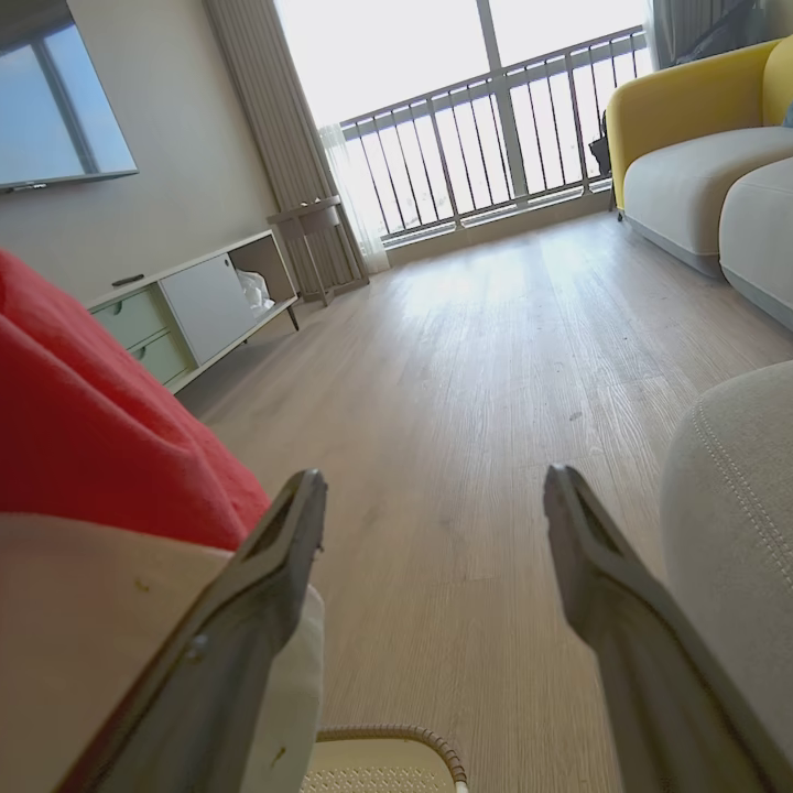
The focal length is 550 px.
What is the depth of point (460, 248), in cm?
349.5
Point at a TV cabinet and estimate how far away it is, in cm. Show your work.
Pixel: (188, 315)
Edges: (178, 267), (224, 355)
Size in pixels = √((224 − 178)² + (355 − 267)²) = 99 px
Actual size ≈ 33.8 cm
Depth = focal length × actual size / size in pixels = 550 × 33.8 / 99 = 187.8 cm
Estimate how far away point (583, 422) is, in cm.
113.9
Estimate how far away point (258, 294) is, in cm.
232.8
